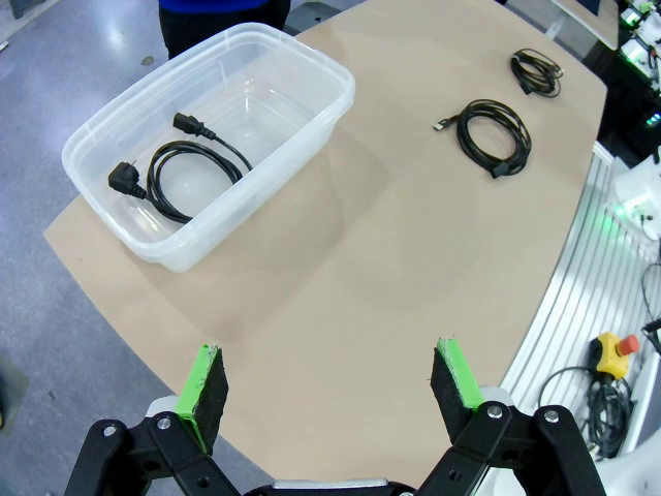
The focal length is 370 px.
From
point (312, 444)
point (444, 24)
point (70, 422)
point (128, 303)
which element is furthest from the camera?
point (70, 422)

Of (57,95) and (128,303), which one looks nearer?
(128,303)

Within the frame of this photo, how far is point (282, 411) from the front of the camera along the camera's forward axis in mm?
387

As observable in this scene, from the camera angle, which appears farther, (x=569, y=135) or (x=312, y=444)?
(x=569, y=135)

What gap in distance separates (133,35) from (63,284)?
157.2 centimetres

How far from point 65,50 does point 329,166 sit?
2374 mm

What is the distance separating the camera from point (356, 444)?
1.259 feet

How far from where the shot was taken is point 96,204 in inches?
12.47

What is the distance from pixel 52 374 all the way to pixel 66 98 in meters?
1.437

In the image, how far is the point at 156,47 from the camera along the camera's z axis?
1.761 m

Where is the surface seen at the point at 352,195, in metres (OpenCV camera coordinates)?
(0.031, -0.081, 0.502)

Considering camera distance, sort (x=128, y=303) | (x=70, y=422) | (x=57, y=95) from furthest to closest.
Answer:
(x=57, y=95) > (x=70, y=422) > (x=128, y=303)

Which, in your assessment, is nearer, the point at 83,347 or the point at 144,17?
the point at 83,347

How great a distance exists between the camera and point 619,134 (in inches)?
78.76

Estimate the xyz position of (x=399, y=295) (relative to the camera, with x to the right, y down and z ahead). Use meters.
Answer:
(0.087, 0.049, 0.458)

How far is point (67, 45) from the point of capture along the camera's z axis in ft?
5.607

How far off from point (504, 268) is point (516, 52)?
56.5 centimetres

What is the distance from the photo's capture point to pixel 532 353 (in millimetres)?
612

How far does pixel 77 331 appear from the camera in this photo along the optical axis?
1.161 metres

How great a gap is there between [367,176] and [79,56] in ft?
7.382

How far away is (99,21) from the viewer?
1823mm

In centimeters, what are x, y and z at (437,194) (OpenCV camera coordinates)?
(15.7, -8.8, 52.5)

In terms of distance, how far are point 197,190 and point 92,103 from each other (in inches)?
65.93
